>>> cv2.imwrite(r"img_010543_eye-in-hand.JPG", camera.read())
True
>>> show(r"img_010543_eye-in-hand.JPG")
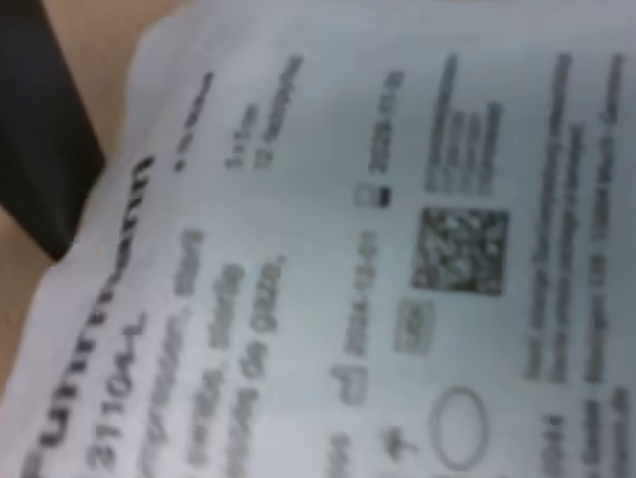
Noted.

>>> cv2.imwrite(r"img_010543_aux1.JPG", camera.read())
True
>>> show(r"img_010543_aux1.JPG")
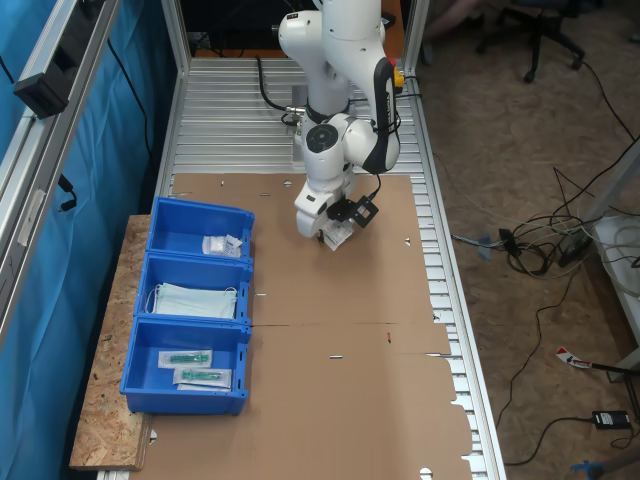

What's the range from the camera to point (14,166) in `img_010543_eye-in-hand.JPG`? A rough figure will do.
0.10 metres

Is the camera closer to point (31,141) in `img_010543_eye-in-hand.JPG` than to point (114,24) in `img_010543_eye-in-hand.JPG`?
yes

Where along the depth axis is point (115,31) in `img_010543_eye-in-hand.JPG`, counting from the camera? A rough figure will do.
0.14 metres

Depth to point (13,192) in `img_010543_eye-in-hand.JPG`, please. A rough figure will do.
0.10 metres

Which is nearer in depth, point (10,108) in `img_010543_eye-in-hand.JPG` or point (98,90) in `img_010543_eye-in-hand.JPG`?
point (10,108) in `img_010543_eye-in-hand.JPG`

